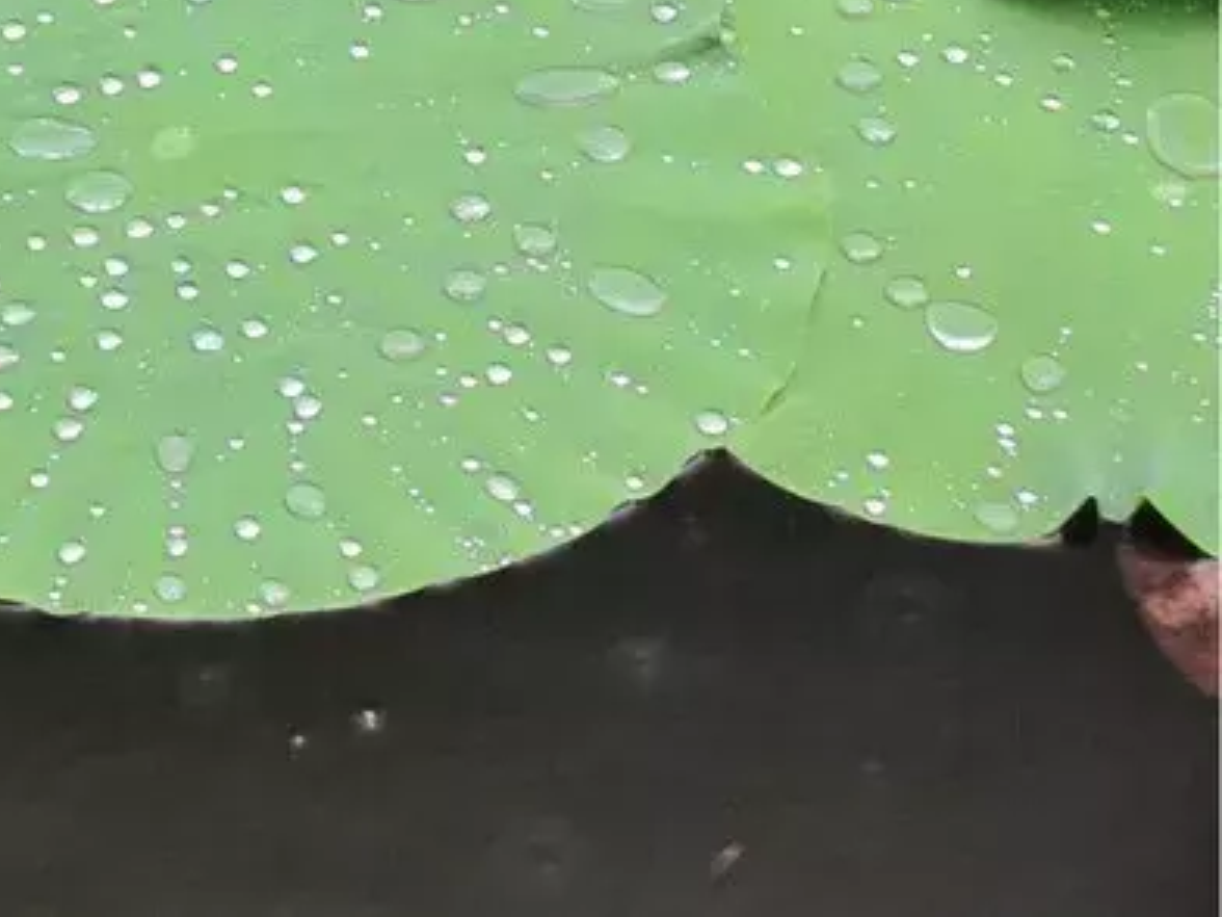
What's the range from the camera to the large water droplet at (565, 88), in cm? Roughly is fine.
Around 88 centimeters.
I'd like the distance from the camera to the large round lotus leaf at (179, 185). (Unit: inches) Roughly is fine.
Around 33 inches.
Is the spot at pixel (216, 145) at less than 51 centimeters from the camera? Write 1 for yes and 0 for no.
0
